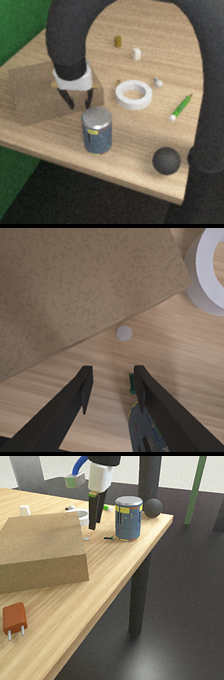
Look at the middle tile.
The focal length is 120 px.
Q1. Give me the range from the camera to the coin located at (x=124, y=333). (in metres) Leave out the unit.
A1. 0.151

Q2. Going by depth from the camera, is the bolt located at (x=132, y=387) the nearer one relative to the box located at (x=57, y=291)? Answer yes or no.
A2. No

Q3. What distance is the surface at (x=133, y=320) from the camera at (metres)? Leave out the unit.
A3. 0.152

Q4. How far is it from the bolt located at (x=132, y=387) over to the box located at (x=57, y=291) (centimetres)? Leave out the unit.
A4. 13.3

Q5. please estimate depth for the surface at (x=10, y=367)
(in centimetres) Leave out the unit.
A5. 8.5

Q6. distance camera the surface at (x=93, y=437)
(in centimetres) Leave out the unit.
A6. 16.2

